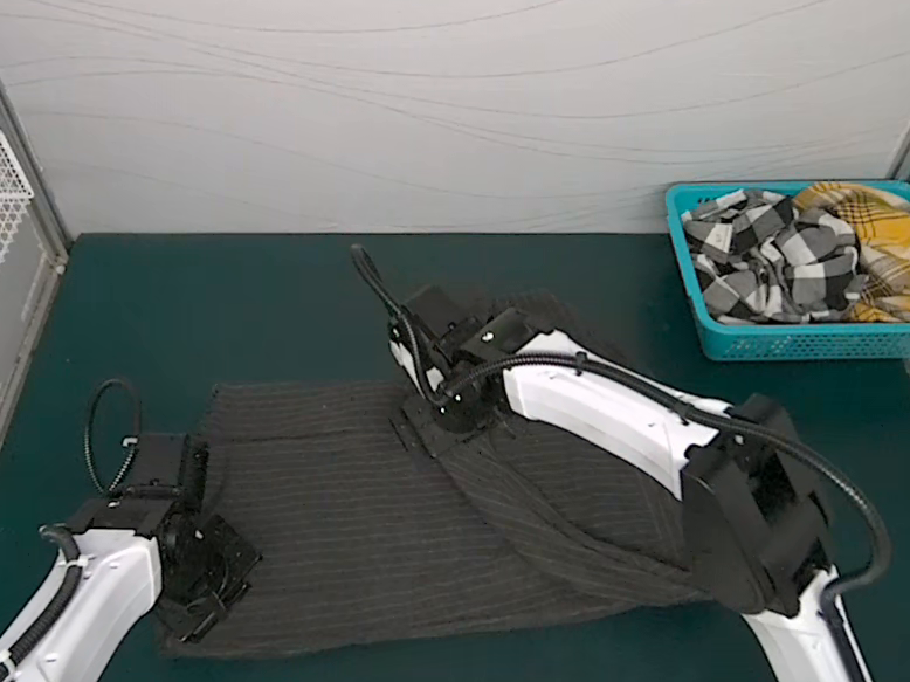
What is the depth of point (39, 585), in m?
0.547
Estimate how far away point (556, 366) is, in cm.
67.7
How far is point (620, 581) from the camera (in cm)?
86.2
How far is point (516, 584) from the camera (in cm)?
91.5
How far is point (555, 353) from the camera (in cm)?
69.3
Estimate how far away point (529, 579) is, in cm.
90.0
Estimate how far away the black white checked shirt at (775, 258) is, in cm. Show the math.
Physical span ~ 16.4 cm
Edge pixels: (775, 193), (775, 322)
Span in the image = 322 - 193 = 129 px
Focal length ~ 860 px
Depth = focal length * physical span / span in the image = 860 * 16.4 / 129 = 109.3 cm
